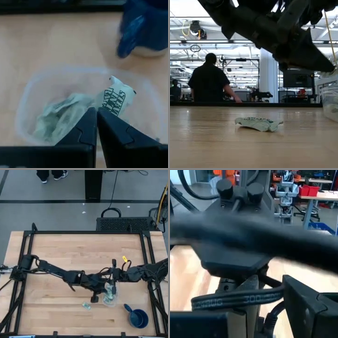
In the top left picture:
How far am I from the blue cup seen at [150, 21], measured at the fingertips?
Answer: 16.3 centimeters, roughly.
